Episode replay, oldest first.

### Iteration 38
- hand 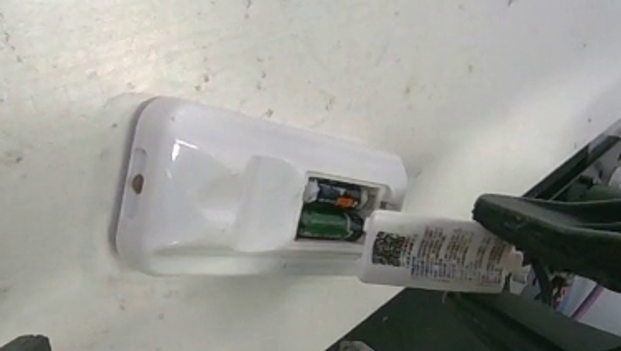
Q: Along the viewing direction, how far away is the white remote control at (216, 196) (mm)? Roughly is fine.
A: 200
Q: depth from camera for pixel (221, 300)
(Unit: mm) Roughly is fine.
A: 241
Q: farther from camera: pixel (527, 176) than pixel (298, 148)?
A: Yes.

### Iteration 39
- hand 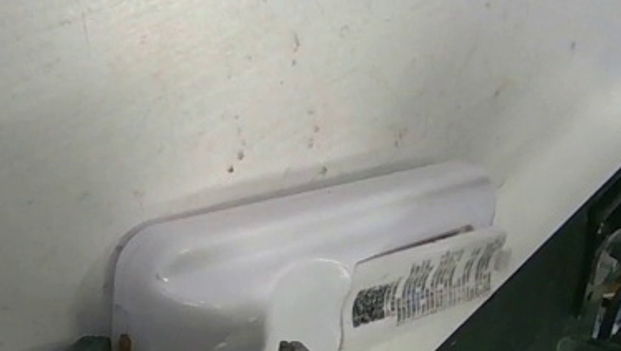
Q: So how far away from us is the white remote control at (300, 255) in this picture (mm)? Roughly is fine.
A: 159
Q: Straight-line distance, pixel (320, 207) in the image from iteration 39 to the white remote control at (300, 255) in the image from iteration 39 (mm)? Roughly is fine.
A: 13
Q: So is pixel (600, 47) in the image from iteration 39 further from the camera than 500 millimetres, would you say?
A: No.

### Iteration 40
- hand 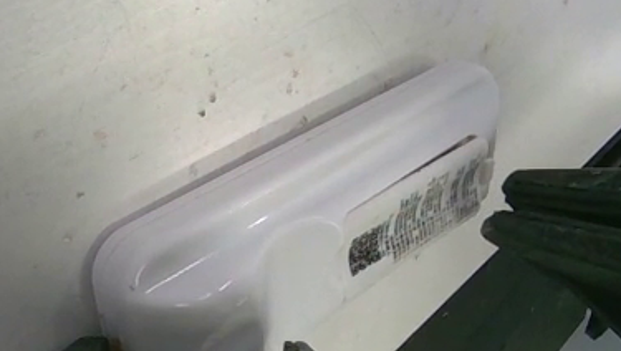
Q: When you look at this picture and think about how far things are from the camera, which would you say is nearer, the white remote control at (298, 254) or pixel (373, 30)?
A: white remote control at (298, 254)
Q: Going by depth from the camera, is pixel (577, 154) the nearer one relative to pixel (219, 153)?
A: No.
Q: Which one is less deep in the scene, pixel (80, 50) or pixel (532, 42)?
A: pixel (80, 50)
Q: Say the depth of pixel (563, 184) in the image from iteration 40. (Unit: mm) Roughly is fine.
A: 178
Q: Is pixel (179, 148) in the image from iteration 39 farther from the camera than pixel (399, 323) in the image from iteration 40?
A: No.

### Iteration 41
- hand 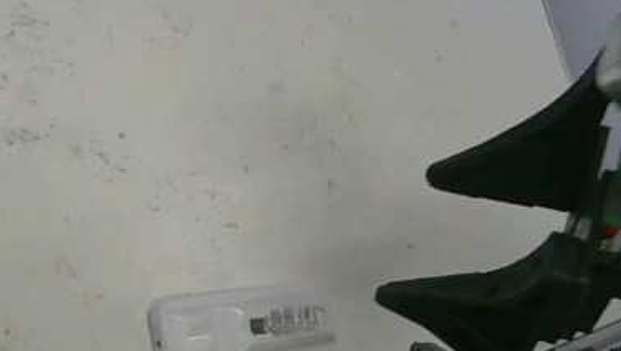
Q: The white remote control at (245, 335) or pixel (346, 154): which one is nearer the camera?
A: white remote control at (245, 335)
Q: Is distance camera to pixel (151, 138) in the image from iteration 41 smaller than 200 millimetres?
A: No.
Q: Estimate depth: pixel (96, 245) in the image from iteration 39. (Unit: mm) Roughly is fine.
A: 136
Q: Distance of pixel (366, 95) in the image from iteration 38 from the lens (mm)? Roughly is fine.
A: 288
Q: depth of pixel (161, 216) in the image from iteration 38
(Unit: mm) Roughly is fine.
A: 190
